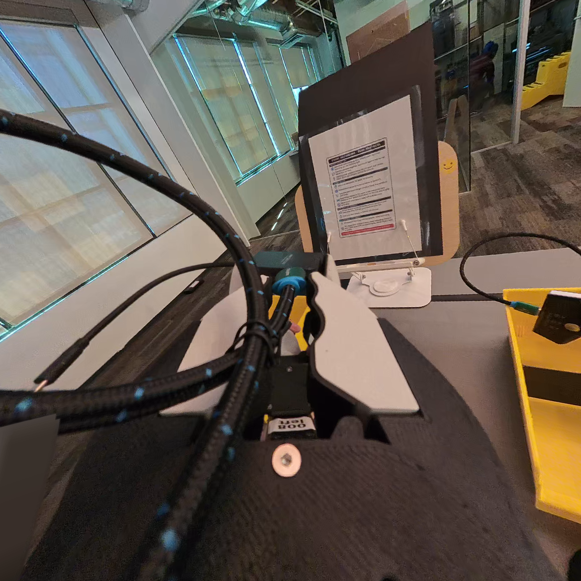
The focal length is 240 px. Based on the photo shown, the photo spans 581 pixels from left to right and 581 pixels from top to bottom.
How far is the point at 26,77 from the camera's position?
216.1 centimetres

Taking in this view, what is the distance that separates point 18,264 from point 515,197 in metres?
4.208

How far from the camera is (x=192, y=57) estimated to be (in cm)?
364.6

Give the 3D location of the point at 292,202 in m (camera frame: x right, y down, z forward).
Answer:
(0.040, -1.768, 4.919)

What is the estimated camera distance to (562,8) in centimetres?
336.7

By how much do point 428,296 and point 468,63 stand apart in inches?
205.60

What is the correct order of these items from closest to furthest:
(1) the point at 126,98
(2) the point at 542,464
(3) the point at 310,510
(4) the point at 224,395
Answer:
(3) the point at 310,510, (4) the point at 224,395, (2) the point at 542,464, (1) the point at 126,98

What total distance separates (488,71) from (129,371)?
6723 millimetres

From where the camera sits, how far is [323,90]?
557 mm

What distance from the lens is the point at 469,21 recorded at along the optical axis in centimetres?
373.4

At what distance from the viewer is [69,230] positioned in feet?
7.668

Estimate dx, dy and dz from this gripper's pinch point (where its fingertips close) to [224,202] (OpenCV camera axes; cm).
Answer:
(-93.3, -123.4, 328.3)

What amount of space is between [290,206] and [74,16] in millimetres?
3320

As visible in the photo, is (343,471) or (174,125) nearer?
(343,471)

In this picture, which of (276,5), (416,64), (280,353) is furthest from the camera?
(276,5)

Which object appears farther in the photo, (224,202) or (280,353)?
(224,202)

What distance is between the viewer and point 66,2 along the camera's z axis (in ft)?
7.730

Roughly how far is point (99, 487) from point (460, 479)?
2.92 inches

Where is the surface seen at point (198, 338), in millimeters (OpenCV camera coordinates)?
(-33, 17, 86)

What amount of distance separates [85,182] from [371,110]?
10.157 ft

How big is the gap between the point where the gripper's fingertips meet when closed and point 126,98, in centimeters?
389.2

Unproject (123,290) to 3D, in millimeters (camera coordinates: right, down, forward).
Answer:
(-1803, -5, 2628)

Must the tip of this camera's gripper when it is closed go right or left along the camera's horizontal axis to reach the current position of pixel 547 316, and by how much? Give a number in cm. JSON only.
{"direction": "right", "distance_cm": 37.7}

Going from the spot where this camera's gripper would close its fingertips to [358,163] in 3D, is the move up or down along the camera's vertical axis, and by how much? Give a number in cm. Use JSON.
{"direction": "up", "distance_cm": 26.1}

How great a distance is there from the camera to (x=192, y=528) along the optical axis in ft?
0.136

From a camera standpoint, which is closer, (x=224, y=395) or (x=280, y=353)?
(x=224, y=395)

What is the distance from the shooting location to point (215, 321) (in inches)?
3.71
